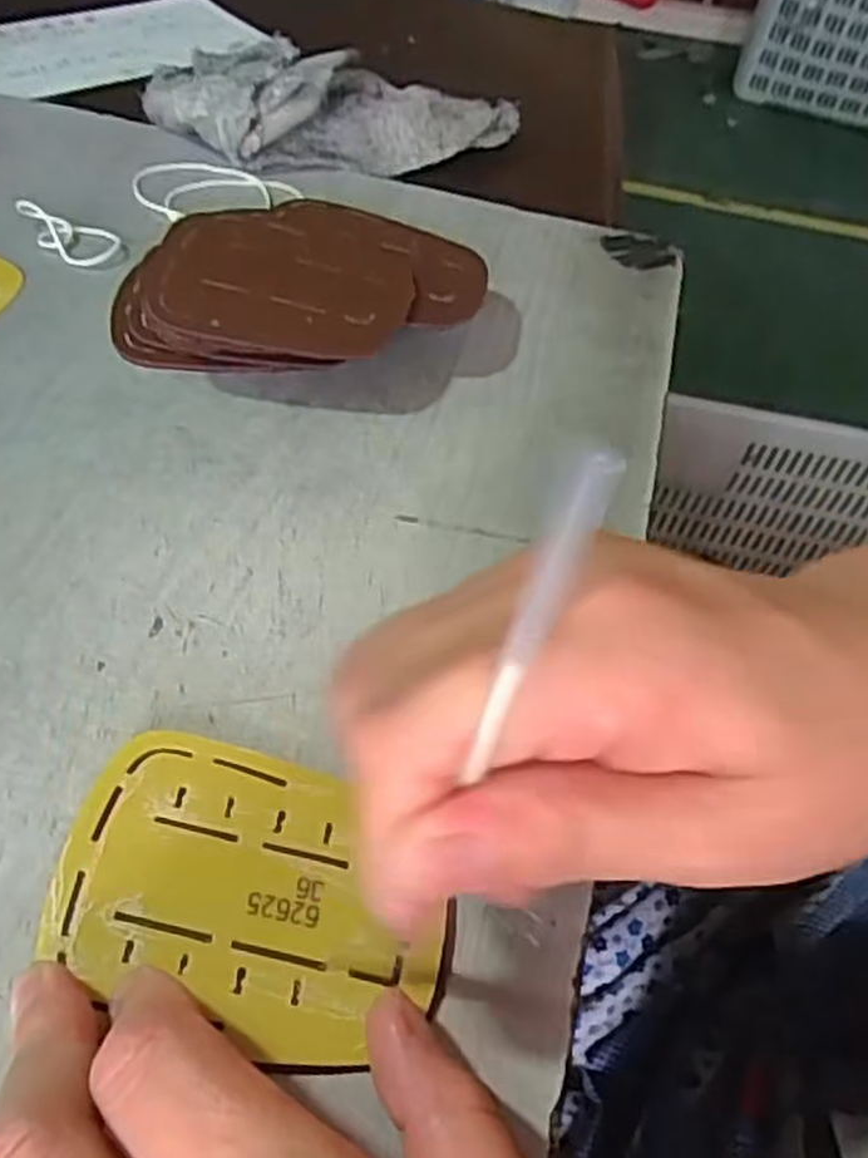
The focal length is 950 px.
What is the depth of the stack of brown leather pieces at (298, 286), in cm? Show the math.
Opposite edges: (112, 304), (485, 264)
Actual size ~ 13.4 cm
Size in pixels = sqrt((485 - 112)**2 + (304 - 264)**2) = 375 px
Depth = focal length * actual size / size in pixels = 950 * 13.4 / 375 = 33.9 cm
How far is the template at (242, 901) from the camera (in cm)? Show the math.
Opposite edges: (68, 831), (442, 984)
Actual size ~ 9.0 cm
Size in pixels = sqrt((442 - 68)**2 + (984 - 831)**2) = 404 px
Depth = focal length * actual size / size in pixels = 950 * 9.0 / 404 = 21.2 cm
